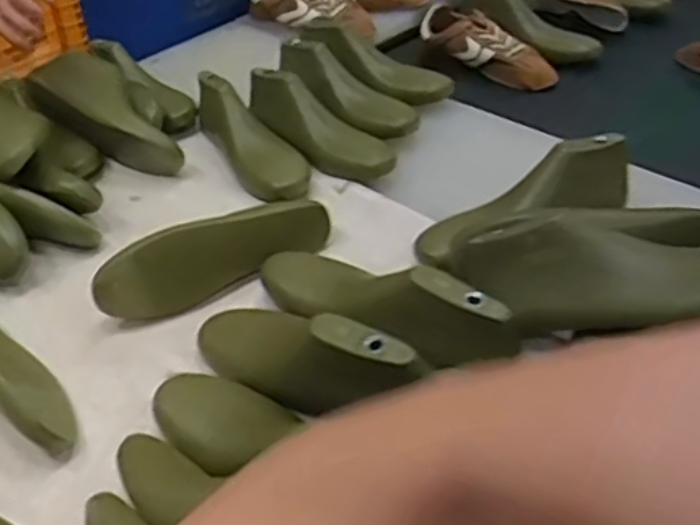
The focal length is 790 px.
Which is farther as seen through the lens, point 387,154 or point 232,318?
point 387,154

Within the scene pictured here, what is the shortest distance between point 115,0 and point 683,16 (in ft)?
3.10

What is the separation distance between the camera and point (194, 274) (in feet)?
2.49

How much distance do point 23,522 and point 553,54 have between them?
0.97m

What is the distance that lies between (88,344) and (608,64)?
90.9 centimetres

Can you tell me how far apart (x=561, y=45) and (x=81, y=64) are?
714 mm

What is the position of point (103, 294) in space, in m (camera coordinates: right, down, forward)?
(-0.232, 0.030, 0.728)

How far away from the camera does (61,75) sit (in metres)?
0.97

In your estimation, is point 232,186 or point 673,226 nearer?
point 673,226

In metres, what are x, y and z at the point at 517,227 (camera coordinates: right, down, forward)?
(0.142, -0.031, 0.693)

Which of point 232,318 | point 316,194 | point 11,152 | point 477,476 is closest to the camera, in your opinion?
point 477,476

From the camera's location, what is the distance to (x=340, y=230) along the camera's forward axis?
851mm

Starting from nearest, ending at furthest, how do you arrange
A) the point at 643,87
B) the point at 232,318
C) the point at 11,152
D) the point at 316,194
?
1. the point at 232,318
2. the point at 11,152
3. the point at 316,194
4. the point at 643,87

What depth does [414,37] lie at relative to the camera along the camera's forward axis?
4.138ft

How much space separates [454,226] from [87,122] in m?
0.49

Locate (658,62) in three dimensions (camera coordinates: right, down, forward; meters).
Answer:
(0.472, -0.310, 1.242)

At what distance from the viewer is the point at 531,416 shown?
0.917 feet

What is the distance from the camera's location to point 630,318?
25.00 inches

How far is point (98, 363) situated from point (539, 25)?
88.3 cm

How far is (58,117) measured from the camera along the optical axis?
97.5cm

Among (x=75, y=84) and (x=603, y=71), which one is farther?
(x=603, y=71)

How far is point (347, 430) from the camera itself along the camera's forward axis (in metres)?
0.29

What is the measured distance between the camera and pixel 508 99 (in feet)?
3.92
